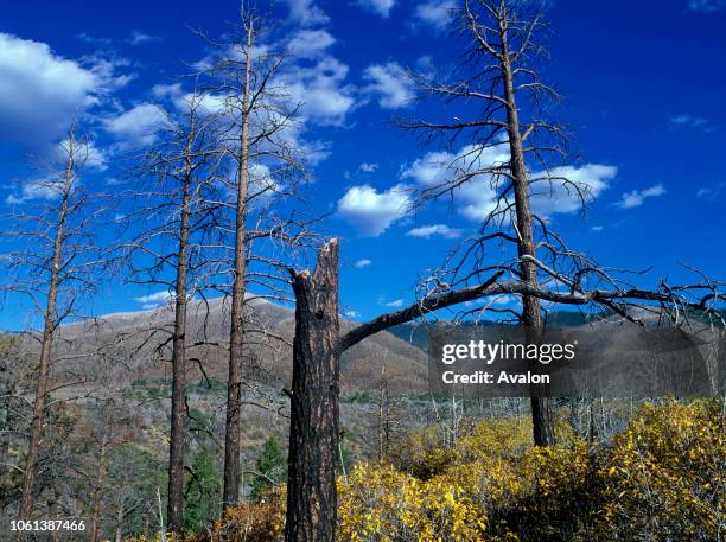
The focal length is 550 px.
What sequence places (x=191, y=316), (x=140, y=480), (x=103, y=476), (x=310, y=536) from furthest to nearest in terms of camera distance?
(x=140, y=480) > (x=103, y=476) > (x=191, y=316) > (x=310, y=536)

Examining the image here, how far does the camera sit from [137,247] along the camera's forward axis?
34.4 ft

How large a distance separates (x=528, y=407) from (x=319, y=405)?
73715mm

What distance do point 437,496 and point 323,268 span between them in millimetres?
3858

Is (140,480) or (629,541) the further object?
(140,480)

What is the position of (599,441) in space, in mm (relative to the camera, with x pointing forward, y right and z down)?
(8352, 3573, 2579)

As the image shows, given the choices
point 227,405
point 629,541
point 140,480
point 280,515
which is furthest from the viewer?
point 140,480

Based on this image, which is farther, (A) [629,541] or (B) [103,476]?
(B) [103,476]

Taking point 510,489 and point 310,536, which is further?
point 510,489

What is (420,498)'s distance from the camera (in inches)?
275

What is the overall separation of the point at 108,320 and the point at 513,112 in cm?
906

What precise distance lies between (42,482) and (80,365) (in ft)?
37.0

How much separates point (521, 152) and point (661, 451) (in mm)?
5312

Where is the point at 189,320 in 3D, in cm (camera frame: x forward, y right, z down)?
(1134, -356, 102)

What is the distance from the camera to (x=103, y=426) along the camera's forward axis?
2789 centimetres

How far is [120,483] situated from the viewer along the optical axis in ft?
101

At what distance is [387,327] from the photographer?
15.5ft

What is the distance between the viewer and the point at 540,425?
920cm

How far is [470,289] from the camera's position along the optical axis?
14.2 feet

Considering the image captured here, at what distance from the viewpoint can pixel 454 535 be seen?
643cm

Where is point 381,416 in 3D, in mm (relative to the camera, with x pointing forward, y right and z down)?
(38969, 1295, 10279)

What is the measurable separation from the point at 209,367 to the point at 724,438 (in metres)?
8.80

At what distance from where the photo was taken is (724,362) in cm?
2412
